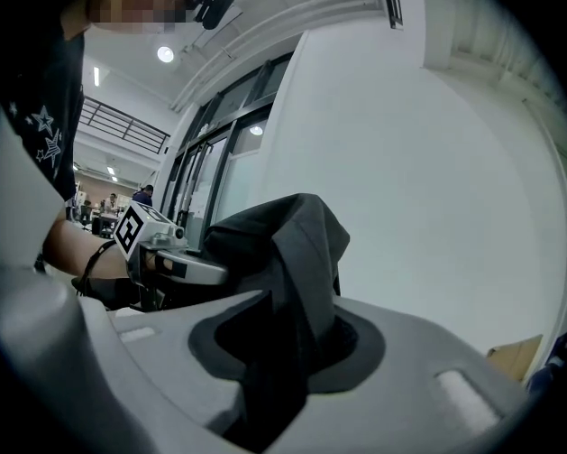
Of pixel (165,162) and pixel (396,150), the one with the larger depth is pixel (165,162).
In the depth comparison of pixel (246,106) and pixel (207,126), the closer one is pixel (246,106).
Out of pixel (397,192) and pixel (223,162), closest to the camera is pixel (397,192).
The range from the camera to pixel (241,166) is 4.7 ft.
